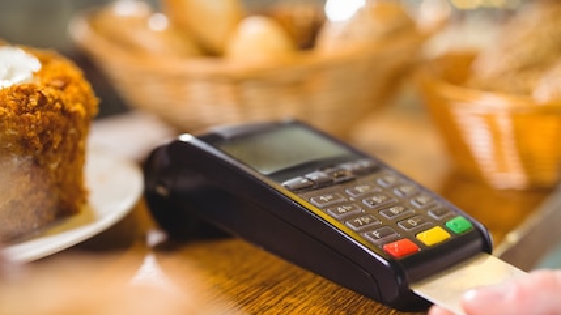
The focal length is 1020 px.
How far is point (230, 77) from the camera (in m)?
0.684
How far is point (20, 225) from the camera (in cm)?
53.0
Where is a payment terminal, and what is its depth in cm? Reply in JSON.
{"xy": [322, 212], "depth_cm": 50.5}
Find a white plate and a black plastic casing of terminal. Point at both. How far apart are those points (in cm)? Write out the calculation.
White plate: pixel (94, 216), depth ≈ 56.4 cm
Black plastic casing of terminal: pixel (285, 217), depth ≈ 51.8 cm
Gap across the image ≈ 10.5 cm
Depth gap = 56.4 - 51.8 = 4.6 cm
Straight-line distance = √(gap across the image² + depth gap²) = √(10.5² + 4.6²) = 11.5 cm
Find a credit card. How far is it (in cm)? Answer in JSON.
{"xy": [464, 281], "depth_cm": 49.1}
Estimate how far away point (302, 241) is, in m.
0.519
